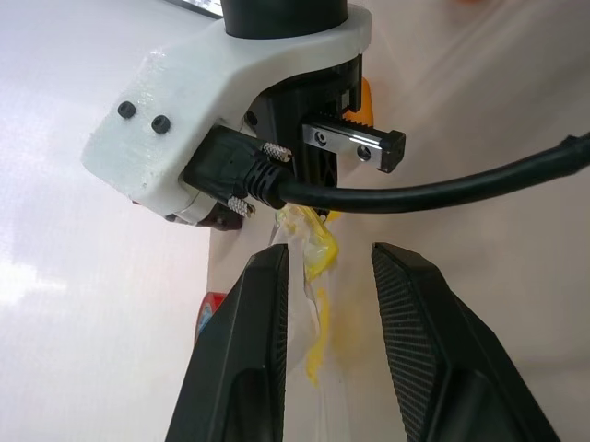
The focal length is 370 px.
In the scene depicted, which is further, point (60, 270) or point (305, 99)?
point (60, 270)

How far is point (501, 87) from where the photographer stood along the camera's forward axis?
175 mm

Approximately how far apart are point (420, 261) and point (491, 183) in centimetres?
2.3

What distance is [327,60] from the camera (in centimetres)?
11.8

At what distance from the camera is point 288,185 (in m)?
0.098

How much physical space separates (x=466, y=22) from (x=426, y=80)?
3.7cm

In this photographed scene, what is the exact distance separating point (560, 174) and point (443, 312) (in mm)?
38

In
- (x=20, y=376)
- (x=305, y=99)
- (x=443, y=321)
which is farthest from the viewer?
(x=20, y=376)

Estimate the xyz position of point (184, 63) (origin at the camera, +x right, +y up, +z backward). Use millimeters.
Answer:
(-34, 49, -110)

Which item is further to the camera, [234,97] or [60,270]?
[60,270]

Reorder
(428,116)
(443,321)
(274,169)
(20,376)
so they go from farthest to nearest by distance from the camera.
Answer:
(20,376) → (428,116) → (274,169) → (443,321)

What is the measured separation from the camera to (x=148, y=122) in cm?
10.7

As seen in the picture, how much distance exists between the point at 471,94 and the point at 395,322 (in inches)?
6.33

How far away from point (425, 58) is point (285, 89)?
5.90 inches

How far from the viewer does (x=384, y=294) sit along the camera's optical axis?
0.091 m

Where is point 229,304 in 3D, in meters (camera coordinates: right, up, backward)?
(-0.013, -0.016, -0.070)

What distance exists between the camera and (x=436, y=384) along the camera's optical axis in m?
0.060

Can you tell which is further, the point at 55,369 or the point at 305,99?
the point at 55,369

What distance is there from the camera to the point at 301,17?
11.1 cm

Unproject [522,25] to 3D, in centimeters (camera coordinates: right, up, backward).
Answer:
(10.8, 9.5, -17.0)

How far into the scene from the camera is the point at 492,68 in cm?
18.1

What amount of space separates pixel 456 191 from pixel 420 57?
0.627ft

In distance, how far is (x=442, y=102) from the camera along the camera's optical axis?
21.0 centimetres
